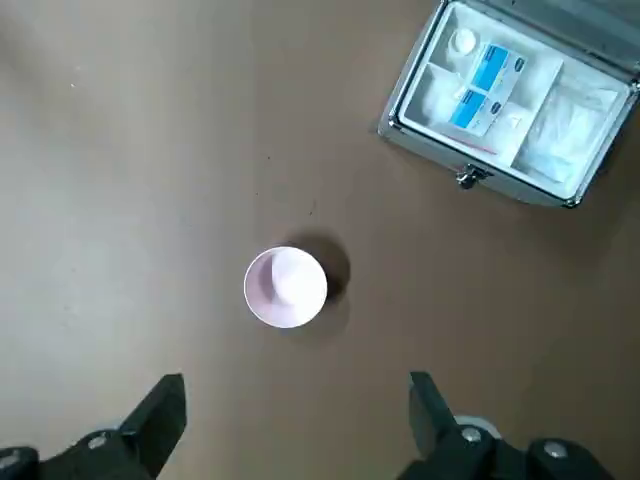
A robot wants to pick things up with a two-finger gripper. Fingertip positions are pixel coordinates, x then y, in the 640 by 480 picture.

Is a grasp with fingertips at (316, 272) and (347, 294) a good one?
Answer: No

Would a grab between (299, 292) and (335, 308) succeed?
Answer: Yes

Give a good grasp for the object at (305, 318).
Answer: [[311, 292], [330, 299]]

